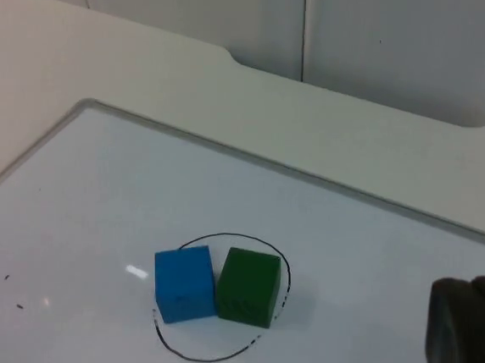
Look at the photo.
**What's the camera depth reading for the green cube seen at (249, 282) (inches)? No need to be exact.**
18 inches.

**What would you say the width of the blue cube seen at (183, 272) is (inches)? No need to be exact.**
2 inches.

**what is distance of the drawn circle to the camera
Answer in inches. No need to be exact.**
18 inches.

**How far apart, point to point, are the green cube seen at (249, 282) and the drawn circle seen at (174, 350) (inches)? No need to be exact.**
4 inches.

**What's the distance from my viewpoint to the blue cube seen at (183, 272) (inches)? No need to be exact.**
18 inches.

